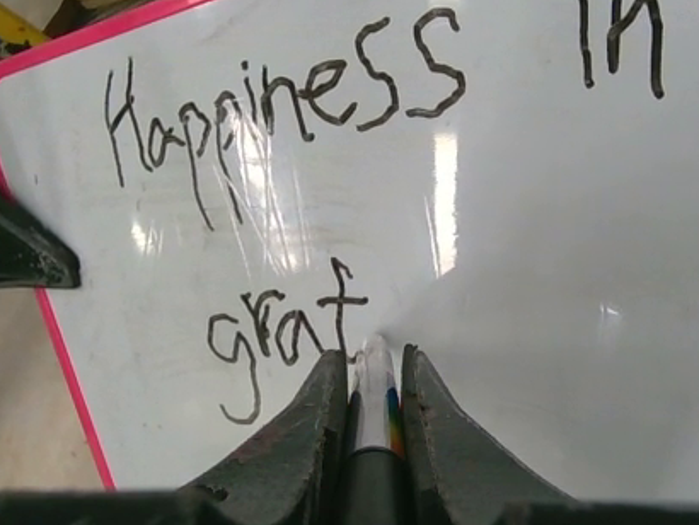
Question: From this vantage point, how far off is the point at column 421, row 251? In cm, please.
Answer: 20.8

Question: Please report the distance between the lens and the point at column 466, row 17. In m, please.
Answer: 0.183

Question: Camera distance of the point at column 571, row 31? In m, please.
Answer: 0.171

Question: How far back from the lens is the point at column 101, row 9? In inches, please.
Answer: 23.1

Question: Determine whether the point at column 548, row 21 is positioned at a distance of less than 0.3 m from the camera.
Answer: Yes.

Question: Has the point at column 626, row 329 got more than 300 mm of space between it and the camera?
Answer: No.

